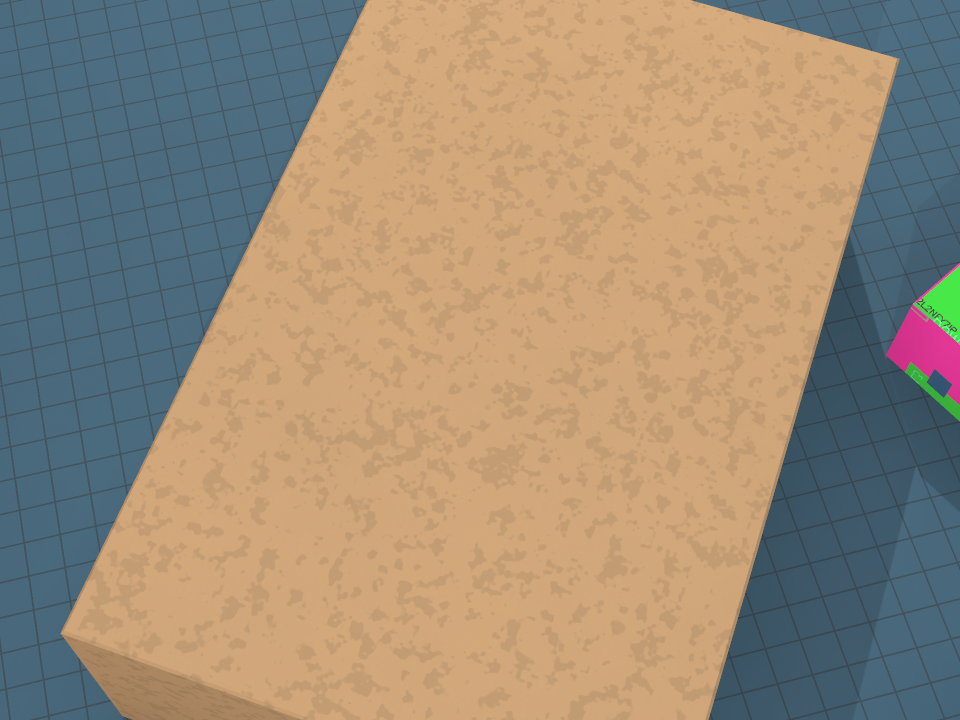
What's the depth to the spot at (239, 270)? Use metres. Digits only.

0.448

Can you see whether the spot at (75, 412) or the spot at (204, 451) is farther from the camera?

spot at (75, 412)

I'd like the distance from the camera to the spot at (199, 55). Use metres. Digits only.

0.584

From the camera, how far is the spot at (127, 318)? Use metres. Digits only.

0.535

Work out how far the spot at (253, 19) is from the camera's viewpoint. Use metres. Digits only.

0.592

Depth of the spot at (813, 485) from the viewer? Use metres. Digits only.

0.511

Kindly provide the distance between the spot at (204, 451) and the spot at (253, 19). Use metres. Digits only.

0.225

